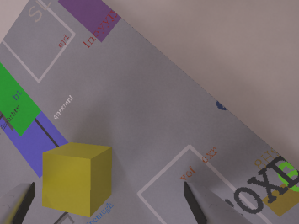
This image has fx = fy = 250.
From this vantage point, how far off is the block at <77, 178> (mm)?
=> Somewhere near 120 mm.
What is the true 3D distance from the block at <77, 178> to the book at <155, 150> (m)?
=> That's roughly 0.045 m.
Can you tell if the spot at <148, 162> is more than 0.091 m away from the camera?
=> yes
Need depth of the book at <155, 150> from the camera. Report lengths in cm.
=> Looks like 13.9 cm.
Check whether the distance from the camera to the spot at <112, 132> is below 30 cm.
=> yes
